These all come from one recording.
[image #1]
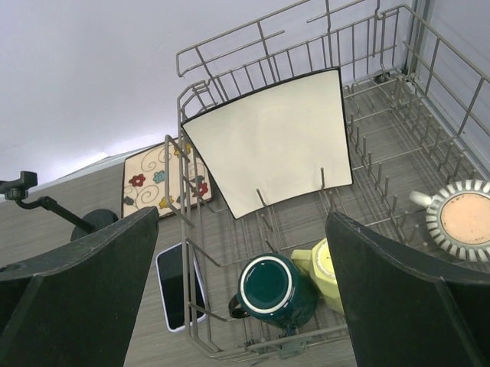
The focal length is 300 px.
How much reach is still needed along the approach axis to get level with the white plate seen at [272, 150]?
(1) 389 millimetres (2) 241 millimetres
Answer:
2
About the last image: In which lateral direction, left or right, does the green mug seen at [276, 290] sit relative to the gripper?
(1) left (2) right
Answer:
2
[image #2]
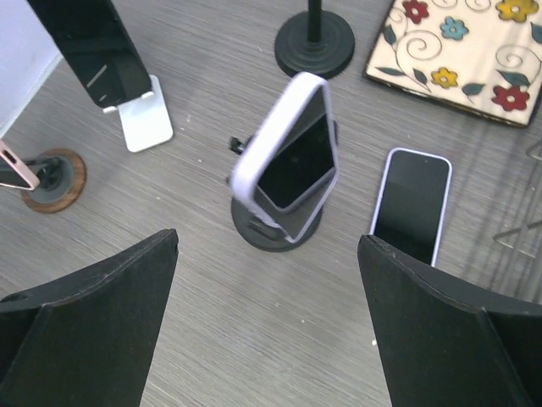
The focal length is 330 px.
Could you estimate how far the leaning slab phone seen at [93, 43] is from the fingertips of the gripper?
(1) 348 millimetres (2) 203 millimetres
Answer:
1
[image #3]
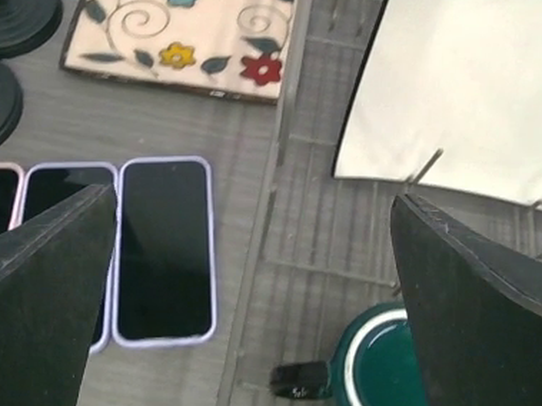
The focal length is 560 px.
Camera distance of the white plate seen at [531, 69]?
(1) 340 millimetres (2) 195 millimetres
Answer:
1
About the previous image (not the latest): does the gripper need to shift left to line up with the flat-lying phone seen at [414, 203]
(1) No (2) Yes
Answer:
1
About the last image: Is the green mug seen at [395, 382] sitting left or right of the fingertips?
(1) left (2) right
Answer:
2
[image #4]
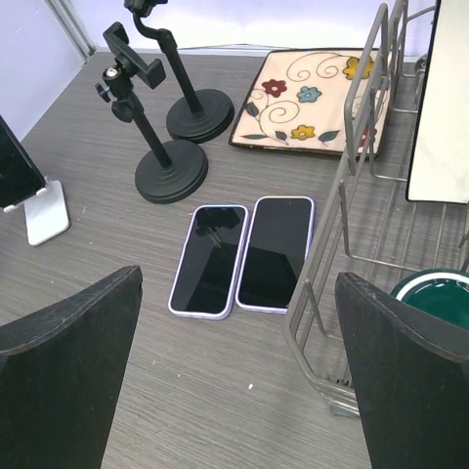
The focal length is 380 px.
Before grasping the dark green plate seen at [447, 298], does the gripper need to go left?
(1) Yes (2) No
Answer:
2
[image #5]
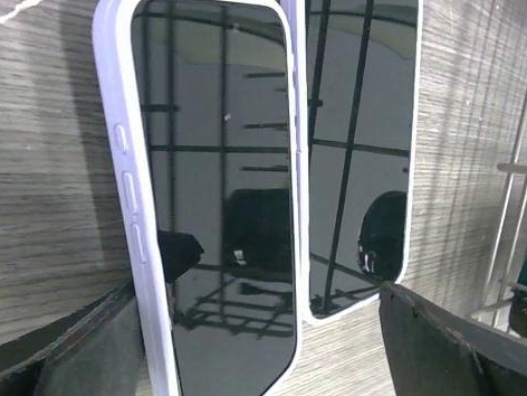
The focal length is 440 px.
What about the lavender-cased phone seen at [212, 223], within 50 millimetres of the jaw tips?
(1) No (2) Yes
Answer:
2
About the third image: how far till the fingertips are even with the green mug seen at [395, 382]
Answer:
7 millimetres
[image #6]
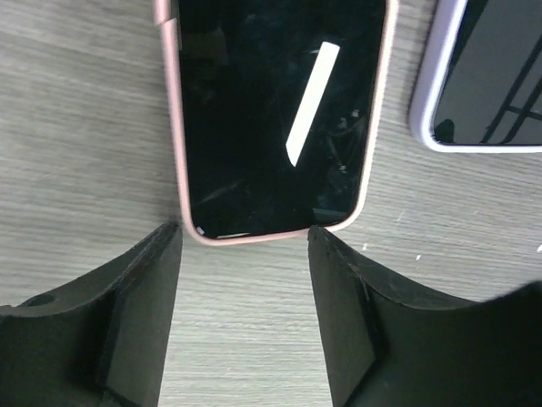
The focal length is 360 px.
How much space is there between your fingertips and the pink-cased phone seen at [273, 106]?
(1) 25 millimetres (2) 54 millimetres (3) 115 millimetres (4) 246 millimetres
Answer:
2
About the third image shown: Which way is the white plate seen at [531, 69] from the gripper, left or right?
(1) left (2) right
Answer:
2
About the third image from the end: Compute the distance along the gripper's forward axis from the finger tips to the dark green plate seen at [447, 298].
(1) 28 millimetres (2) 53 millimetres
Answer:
2
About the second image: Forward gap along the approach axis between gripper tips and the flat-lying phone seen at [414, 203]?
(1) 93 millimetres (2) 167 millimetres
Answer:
2
